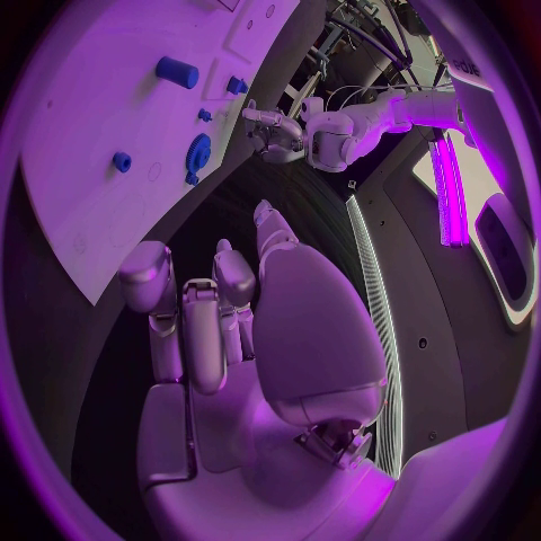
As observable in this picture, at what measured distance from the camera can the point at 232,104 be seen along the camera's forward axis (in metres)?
0.23

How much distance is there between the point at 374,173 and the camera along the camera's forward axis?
2.30 meters

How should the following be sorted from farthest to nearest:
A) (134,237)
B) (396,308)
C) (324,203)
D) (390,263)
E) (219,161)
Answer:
1. (324,203)
2. (390,263)
3. (396,308)
4. (219,161)
5. (134,237)

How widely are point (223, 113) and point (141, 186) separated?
19.4cm

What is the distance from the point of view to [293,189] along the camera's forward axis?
149.4 centimetres

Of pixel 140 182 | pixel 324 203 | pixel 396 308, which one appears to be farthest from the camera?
pixel 324 203

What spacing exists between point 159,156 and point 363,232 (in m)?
2.57

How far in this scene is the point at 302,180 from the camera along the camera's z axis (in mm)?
1834

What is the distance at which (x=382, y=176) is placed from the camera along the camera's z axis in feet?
6.73

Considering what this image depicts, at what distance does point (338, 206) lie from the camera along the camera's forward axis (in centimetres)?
242.7

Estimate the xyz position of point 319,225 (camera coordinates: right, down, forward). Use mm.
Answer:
(538, -359, 1466)

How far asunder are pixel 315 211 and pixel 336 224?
1.510 ft

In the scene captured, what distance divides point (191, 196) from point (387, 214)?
2.42 m

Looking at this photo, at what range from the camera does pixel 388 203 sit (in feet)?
5.79

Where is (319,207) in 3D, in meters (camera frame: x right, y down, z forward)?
(0.645, -0.605, 1.728)

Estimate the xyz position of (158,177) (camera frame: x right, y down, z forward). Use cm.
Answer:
(-15.1, -10.4, 16.7)

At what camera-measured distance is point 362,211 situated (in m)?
2.31

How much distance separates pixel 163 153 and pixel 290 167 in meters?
1.94

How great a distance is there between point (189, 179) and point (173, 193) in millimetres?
38

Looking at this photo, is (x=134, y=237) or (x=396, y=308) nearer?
(x=134, y=237)

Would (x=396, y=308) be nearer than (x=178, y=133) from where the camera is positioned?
No

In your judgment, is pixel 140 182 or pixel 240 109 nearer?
pixel 140 182

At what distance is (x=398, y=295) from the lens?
1211mm
